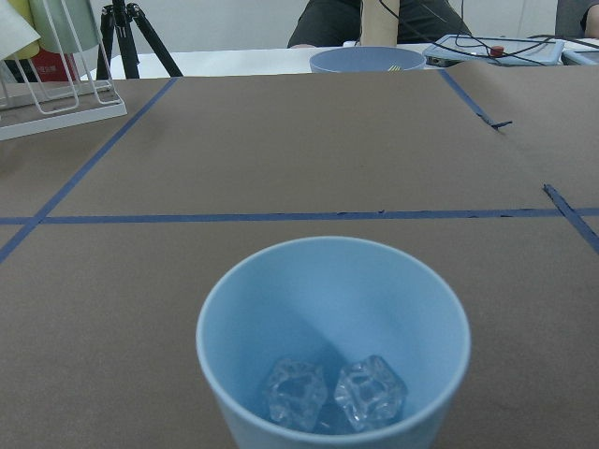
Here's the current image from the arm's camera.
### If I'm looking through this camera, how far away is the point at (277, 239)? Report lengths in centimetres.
Roughly 30.6 centimetres.

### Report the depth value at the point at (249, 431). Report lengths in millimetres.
Roughly 103 millimetres.

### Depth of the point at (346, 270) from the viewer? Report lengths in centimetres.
Roughly 16.0 centimetres.

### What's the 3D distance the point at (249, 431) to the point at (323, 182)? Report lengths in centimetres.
Roughly 28.5 centimetres.

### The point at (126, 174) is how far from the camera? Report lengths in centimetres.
Roughly 40.1 centimetres.

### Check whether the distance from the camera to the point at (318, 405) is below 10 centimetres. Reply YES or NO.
NO.

